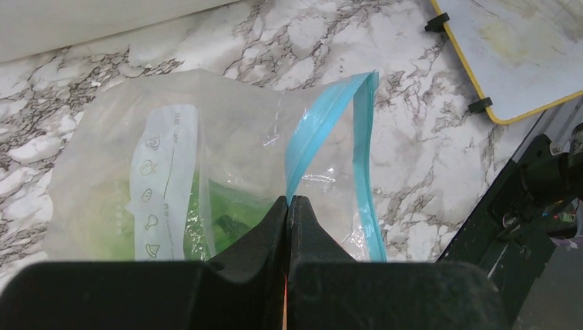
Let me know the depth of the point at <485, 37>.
47.8cm.
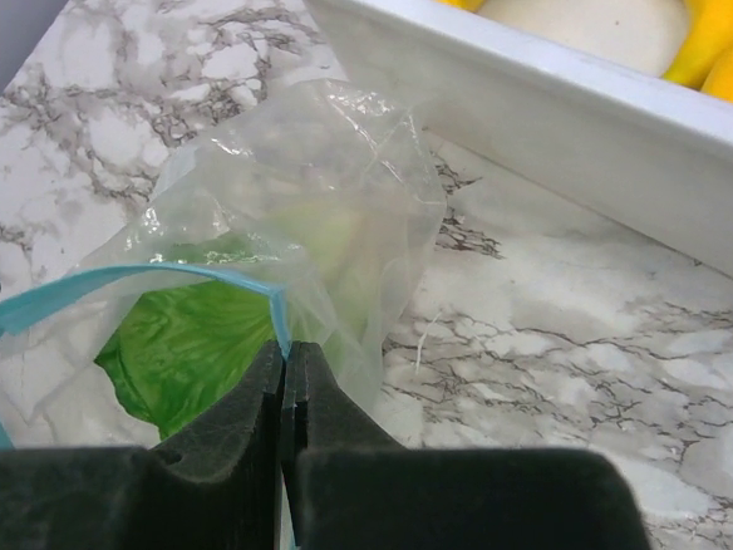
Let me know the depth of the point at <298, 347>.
13.5cm.
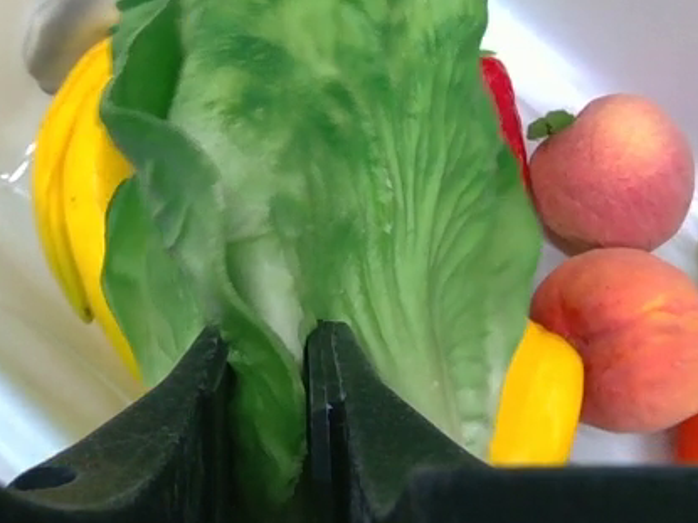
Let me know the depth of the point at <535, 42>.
38.2cm.
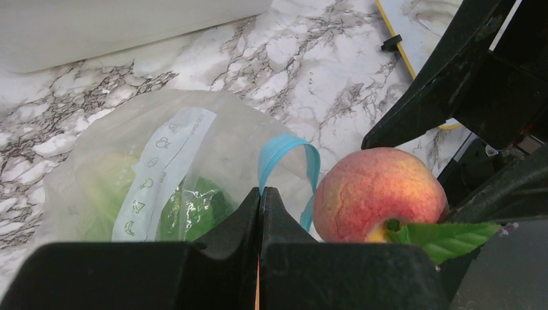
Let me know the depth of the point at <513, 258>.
47.3cm.
